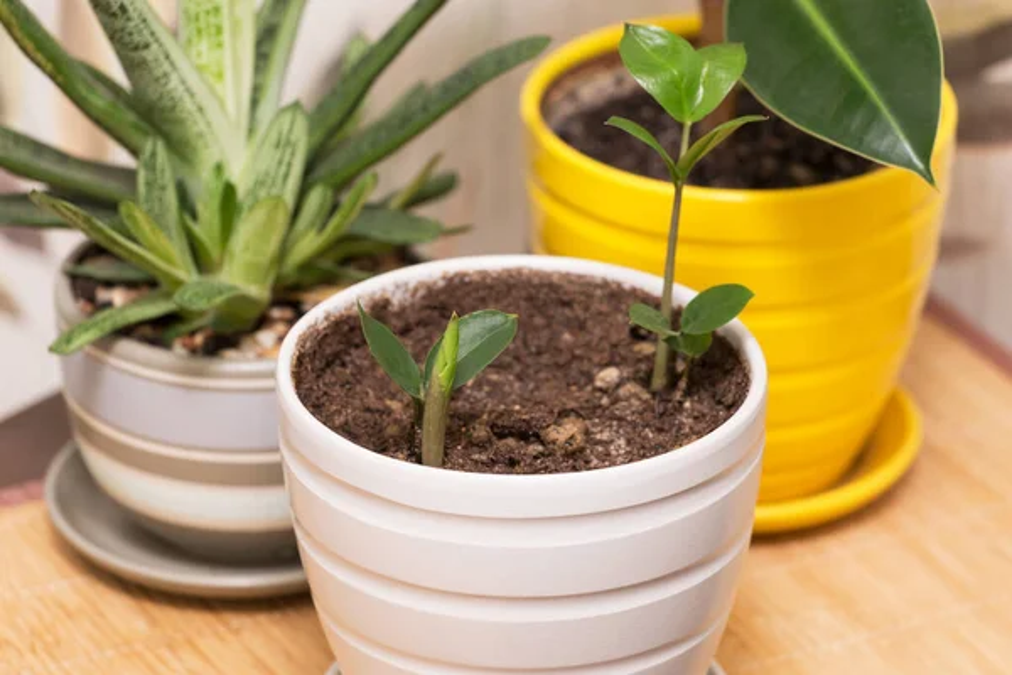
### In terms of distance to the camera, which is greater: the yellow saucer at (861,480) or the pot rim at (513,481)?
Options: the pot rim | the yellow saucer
the yellow saucer

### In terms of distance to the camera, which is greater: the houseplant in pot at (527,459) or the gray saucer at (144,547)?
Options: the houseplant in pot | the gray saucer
the gray saucer

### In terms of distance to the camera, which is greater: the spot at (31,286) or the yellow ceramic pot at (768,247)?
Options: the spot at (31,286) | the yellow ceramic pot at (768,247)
the spot at (31,286)

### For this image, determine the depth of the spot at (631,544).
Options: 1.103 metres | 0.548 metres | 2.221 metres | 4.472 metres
0.548 metres

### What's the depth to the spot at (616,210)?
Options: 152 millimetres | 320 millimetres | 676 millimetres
676 millimetres

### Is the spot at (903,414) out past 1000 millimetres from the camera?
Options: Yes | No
No

